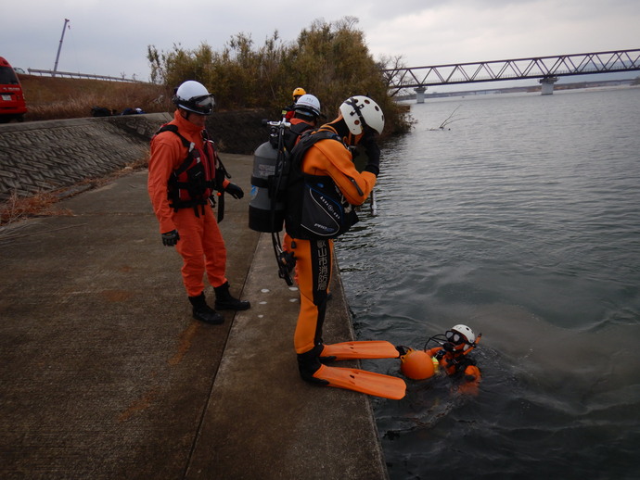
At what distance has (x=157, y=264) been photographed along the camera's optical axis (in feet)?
17.4

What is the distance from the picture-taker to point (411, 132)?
115 feet

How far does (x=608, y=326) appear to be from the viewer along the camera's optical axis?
5.25 metres

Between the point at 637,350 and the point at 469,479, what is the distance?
3.03 meters

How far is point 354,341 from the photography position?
3.78m

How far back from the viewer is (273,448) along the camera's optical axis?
98.6 inches

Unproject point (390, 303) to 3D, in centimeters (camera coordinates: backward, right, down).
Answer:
(-609, 107, 96)

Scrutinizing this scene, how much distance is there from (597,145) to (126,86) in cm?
2338

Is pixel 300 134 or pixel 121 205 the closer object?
pixel 300 134

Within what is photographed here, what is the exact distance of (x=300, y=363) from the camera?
124 inches

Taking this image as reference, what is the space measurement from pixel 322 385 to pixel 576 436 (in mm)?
2391

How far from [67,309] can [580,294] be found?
6.78m

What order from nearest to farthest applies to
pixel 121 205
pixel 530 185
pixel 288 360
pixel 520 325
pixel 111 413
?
pixel 111 413
pixel 288 360
pixel 520 325
pixel 121 205
pixel 530 185

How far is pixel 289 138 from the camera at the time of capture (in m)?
3.24

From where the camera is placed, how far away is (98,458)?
243cm

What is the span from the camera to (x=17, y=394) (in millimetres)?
2928

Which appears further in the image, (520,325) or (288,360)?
(520,325)

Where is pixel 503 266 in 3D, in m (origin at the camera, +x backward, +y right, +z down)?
(-7.15, 3.24, 0.47)

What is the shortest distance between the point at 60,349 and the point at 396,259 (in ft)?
18.8

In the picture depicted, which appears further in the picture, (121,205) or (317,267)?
(121,205)

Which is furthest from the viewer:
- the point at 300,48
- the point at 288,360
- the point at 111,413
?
the point at 300,48

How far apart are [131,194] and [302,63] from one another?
17.1m

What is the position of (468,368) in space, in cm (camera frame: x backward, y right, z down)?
(-418, 154, 133)
